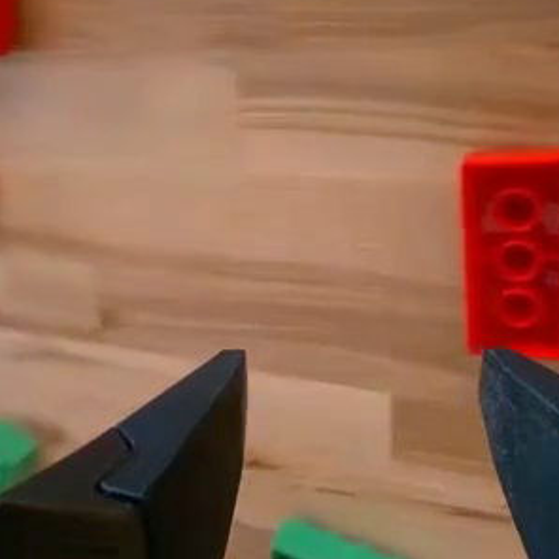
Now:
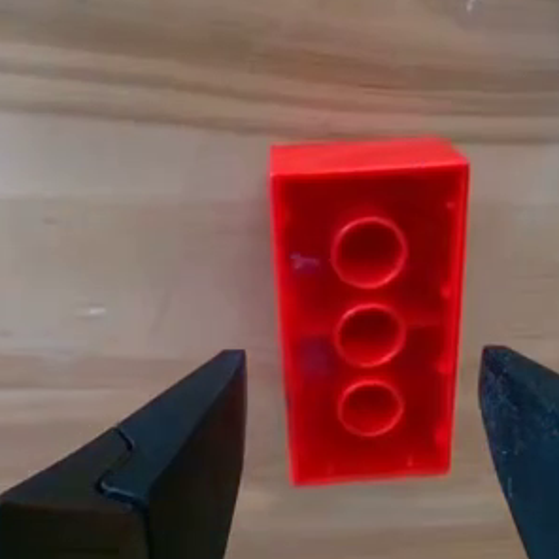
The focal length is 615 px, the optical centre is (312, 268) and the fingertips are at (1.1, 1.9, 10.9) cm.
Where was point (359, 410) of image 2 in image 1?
[511, 309]
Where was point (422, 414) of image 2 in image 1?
[551, 317]
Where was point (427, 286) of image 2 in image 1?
[554, 236]
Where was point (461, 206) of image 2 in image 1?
out of view
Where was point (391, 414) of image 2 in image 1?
[532, 314]
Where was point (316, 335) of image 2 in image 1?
[483, 261]
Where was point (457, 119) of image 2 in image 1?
out of view
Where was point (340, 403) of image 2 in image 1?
[499, 303]
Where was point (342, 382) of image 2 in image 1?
[500, 290]
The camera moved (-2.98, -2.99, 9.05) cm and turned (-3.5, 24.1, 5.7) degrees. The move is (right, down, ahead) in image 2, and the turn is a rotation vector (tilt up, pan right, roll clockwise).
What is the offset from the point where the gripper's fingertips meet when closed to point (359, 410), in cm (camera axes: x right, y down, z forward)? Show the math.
Match in image 1: (511, 309)
Lens distortion: small
Corrected for the turn = (511, 309) rotated by (3.5, -24.1, -5.7) degrees = (247, 264)
Parallax in y = 264 − 410 = -146 px
Pixels from centre = 264 − 268 = -4 px
Depth = (focal length × move down − pixels from centre × move ahead) / parallax = (615 × (-2.99) − (-4) × 9.05) / (-146) = (-1838.85 − (-36.2)) / (-146) = -1802.65 / (-146) = 12.3 cm
Right of the camera = (x − centre x) × depth / focal length = (359 − 312) × 12.3 / 615 = 0.9 cm
Down from the camera = (y − centre y) × depth / focal length = (410 − 268) × 12.3 / 615 = 2.8 cm
Offset = (right, down, depth) − fingertips = (0.9, 2.8, 12.3) − (1.1, 1.9, 10.9) = (-0.2, 0.9, 1.4) cm
Between the fingers? maybe
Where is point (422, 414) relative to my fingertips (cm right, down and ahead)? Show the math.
Match in image 1: (551, 317)
Lens distortion: small
Corrected for the turn = (551, 317) rotated by (3.5, -24.1, -5.7) degrees = (283, 267)
Parallax in y = 267 − 414 = -147 px
Pixels from centre = 267 − 268 = -1 px
Depth = (focal length × move down − pixels from centre × move ahead) / parallax = (615 × (-2.99) − (-1) × 9.05) / (-147) = (-1838.85 − (-9.05)) / (-147) = -1829.8 / (-147) = 12.4 cm
Right of the camera = (x − centre x) × depth / focal length = (422 − 312) × 12.4 / 615 = 2.2 cm
Down from the camera = (y − centre y) × depth / focal length = (414 − 268) × 12.4 / 615 = 2.9 cm
Offset = (right, down, depth) − fingertips = (2.2, 2.9, 12.4) − (1.1, 1.9, 10.9) = (1.1, 1.0, 1.5) cm
Between the fingers? maybe
